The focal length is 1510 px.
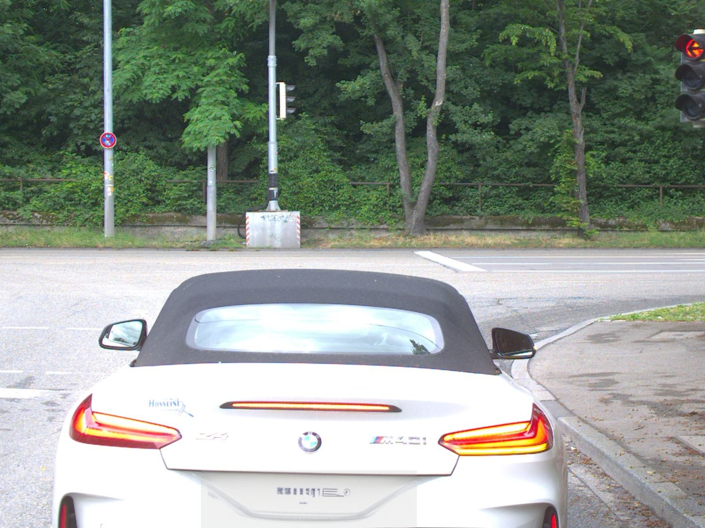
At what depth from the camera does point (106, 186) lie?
135 ft

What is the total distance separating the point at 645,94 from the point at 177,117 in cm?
1317

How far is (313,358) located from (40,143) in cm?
4065

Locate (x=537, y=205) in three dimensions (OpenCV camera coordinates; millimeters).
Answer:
(5121, -1601, 41740)

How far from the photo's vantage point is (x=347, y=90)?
44015mm

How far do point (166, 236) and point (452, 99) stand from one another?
852 cm

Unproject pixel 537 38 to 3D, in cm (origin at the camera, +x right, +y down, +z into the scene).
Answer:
(523, -632, 4259)

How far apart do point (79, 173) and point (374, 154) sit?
8.52m

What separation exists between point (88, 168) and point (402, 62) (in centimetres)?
913

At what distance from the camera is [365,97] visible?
41359 mm

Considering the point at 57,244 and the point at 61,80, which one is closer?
the point at 57,244

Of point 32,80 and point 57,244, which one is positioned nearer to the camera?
point 57,244

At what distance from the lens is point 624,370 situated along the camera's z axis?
1428cm

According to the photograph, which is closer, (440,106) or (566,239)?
(566,239)

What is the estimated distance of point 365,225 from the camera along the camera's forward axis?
40.9 metres

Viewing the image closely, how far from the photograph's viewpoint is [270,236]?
129 feet

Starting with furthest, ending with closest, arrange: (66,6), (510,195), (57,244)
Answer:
(66,6) → (510,195) → (57,244)

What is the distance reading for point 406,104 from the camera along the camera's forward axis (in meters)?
43.2

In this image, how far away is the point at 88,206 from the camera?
4107cm

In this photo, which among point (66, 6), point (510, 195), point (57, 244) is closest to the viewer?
point (57, 244)

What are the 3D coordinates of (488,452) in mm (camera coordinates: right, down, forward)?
(453, 625, 5033)

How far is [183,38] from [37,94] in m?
4.28

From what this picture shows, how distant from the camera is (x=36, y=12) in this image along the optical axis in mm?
42668
